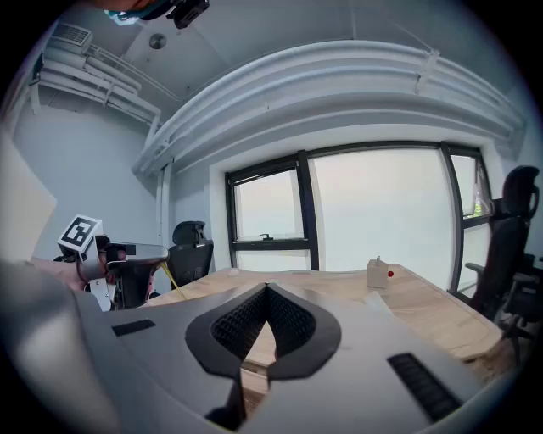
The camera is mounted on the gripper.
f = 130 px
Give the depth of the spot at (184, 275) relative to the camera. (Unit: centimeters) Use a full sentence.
From where the picture was taken, the spot at (184, 275) is about 78.8cm away.
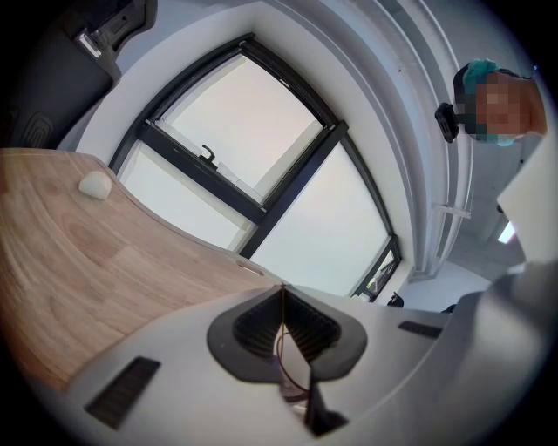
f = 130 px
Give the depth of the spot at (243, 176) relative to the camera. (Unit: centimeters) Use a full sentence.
From where the picture was taken, the spot at (243, 176) is about 69.3cm away.
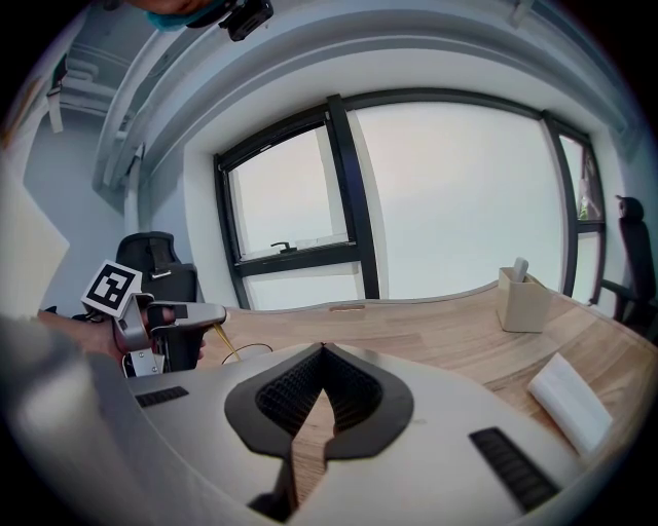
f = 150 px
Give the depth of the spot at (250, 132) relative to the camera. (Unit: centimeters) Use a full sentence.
From where the picture was taken, the spot at (250, 132) is about 74.0cm away.
